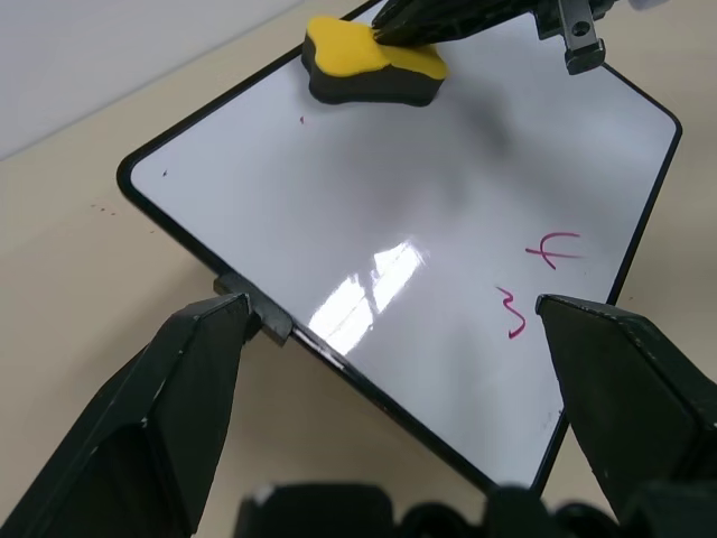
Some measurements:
What's the camera depth reading for point (221, 140)?
17.7 cm.
Tell me the distance between the camera and point (348, 318).
17.0 cm.
Which would the camera see as farther away: point (411, 330) or point (650, 141)?
Point (650, 141).
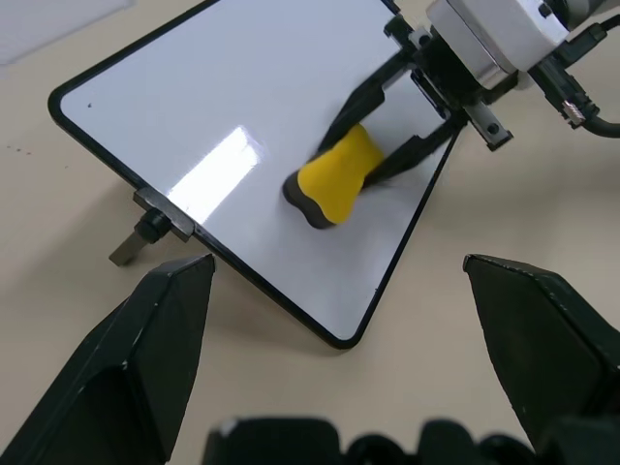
What's the camera depth reading for point (329, 46)?
28.0 cm.
Tell me the distance between the camera and point (209, 122).
21.0 cm.
Which would the camera see as farther away: point (461, 51) or point (280, 304)?
Point (280, 304).
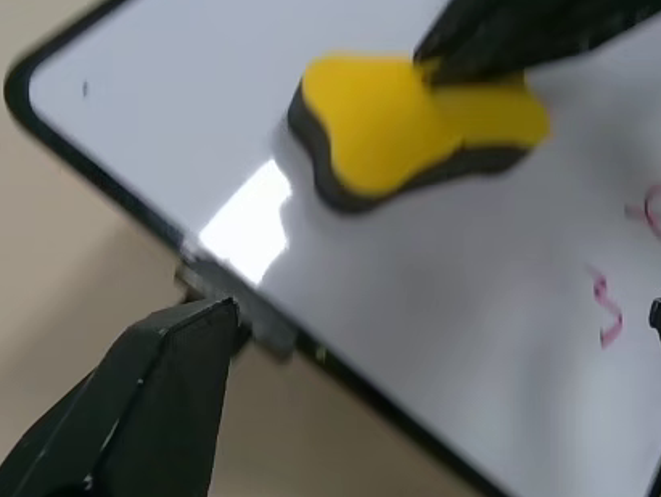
What's the camera depth reading for point (190, 176)?
16.0 cm.
Tell me the distance between the camera and point (402, 299).
16.7 cm.
